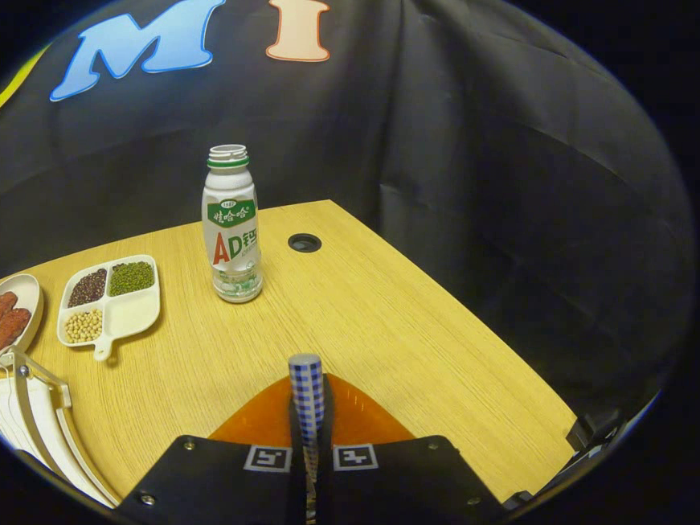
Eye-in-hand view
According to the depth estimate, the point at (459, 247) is 69.2cm from the camera.
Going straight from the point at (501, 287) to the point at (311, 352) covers 59.9cm.
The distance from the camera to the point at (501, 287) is 64.1cm.
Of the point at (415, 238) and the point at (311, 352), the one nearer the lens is the point at (311, 352).
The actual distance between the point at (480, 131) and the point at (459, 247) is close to 36.8cm.
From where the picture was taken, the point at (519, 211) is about 53.7cm away.
